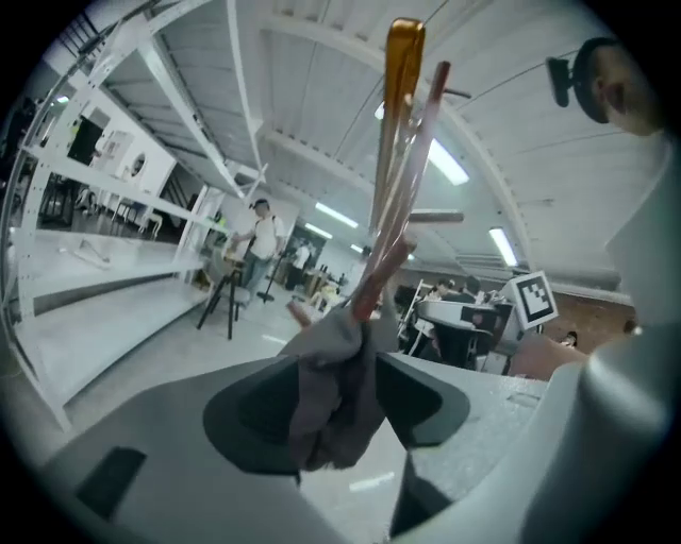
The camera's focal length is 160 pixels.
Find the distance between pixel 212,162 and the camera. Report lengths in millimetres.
~817 millimetres
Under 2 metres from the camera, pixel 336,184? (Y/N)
N
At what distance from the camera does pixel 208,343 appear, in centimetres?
~114.9 centimetres
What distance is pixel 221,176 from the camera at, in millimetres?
~1083 millimetres
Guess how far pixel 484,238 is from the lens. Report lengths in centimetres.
~268.6 centimetres
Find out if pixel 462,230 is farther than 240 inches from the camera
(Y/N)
N
